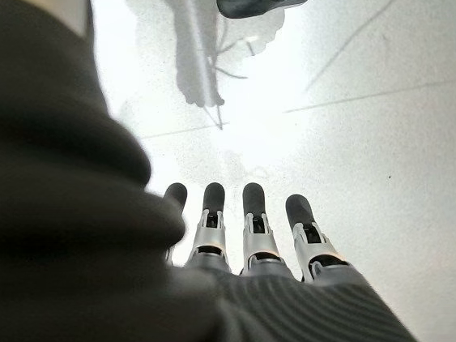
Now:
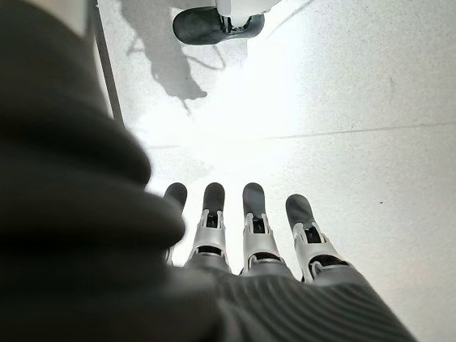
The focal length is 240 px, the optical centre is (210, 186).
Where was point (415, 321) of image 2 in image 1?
[445, 308]
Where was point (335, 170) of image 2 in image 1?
[333, 145]
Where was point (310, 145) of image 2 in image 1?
[302, 120]
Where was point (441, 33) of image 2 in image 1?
out of view
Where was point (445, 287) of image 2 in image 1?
out of view
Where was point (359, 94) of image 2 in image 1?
[349, 58]
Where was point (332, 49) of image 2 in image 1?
[313, 12]
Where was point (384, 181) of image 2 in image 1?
[390, 152]
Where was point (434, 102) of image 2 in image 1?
[438, 57]
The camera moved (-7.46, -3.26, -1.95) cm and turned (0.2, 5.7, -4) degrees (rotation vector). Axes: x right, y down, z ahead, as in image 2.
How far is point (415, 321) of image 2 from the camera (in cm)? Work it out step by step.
Match in image 1: (445, 308)
Lens distortion: small
Corrected for the turn = (445, 308) rotated by (-0.2, -5.7, 4) degrees = (395, 313)
Parallax in x = 395 - 415 = -20 px
Pixels from centre = 395 - 210 = 185 px
Depth = (focal length * move right - pixels from centre * move ahead) / parallax = (240 * (-7.46) - 185 * (-1.95)) / (-20) = (-1790.4 - (-360.75)) / (-20) = -1429.65 / (-20) = 71.5 cm
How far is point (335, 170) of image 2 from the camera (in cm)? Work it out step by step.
Match in image 1: (333, 145)
Lens distortion: small
Corrected for the turn = (333, 145) rotated by (-0.2, -5.7, 4) degrees = (307, 155)
Parallax in x = 307 - 335 = -28 px
Pixels from centre = 307 - 210 = 97 px
Depth = (focal length * move right - pixels from centre * move ahead) / parallax = (240 * (-7.46) - 97 * (-1.95)) / (-28) = (-1790.4 - (-189.15)) / (-28) = -1601.25 / (-28) = 57.2 cm
